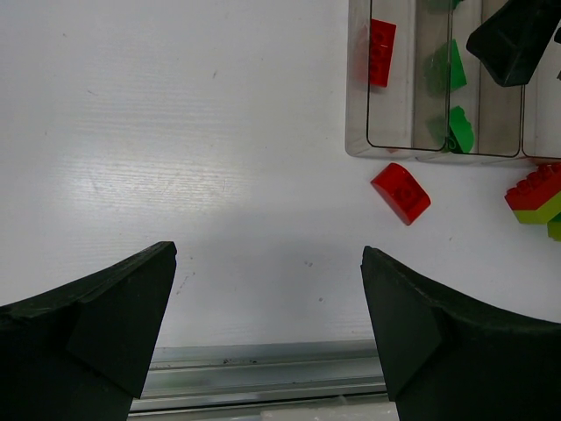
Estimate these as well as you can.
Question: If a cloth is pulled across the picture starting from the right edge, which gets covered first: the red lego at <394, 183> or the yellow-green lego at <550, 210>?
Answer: The yellow-green lego

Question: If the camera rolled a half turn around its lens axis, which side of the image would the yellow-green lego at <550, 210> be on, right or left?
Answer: Left

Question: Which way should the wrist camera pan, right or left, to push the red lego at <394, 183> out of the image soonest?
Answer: Left

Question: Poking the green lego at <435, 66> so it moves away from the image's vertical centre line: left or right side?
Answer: Left

